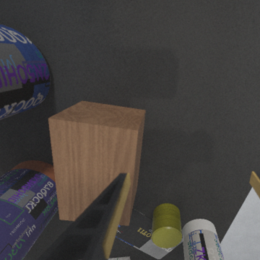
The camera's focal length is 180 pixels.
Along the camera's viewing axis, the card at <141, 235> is 23.0 centimetres out.
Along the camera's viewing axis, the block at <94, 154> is 13.4 centimetres out.
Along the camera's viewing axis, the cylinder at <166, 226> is 17.5 centimetres out.
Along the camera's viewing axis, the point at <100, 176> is 14.1 centimetres out.
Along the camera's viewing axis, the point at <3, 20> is 16.4 centimetres out.
